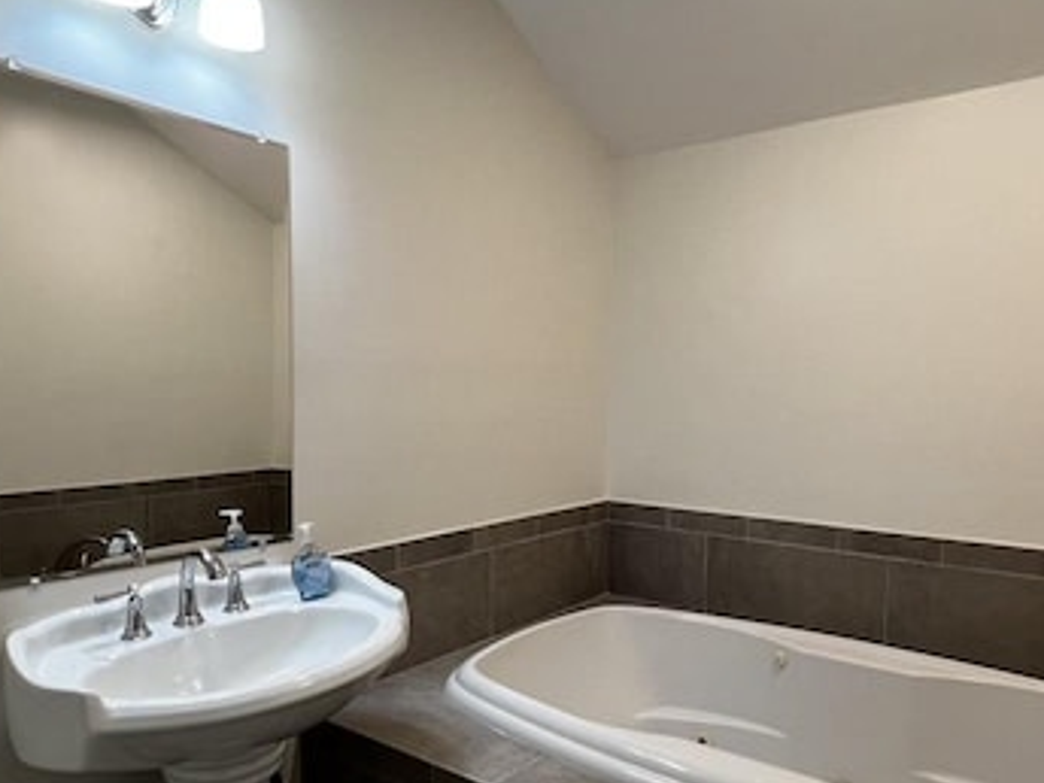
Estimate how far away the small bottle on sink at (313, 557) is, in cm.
166.0
